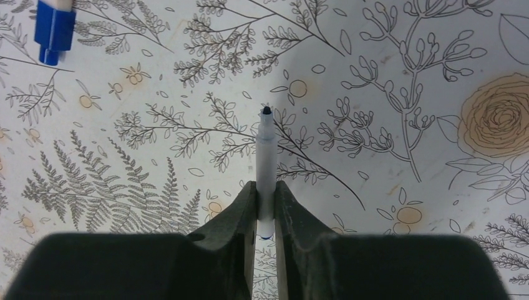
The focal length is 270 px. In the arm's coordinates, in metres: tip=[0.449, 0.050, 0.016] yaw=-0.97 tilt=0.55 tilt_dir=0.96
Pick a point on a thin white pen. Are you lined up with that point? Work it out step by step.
Thin white pen: at (265, 139)
Where the gripper would land: (270, 176)
Offset right in the picture ≈ 0.005 m
Offset up in the picture ≈ 0.034 m
Picture right, in the arm's axes = (cos(yaw), sin(yaw)) = (cos(-0.97), sin(-0.97)) = (0.565, -0.825)
Picture up, in the arm's axes = (-sin(yaw), cos(yaw)) = (0.825, 0.565)
Move = offset right × picture right + offset up × picture up = 0.005 × (0.565, -0.825) + 0.034 × (0.825, 0.565) = (0.031, 0.015) m
Goal = tip + move = (0.449, 0.050) + (0.031, 0.015) = (0.480, 0.065) m
Length of the move = √(0.031² + 0.015²) = 0.034 m
Lined up (within 0.02 m)? 0.034 ≥ 0.02, so no
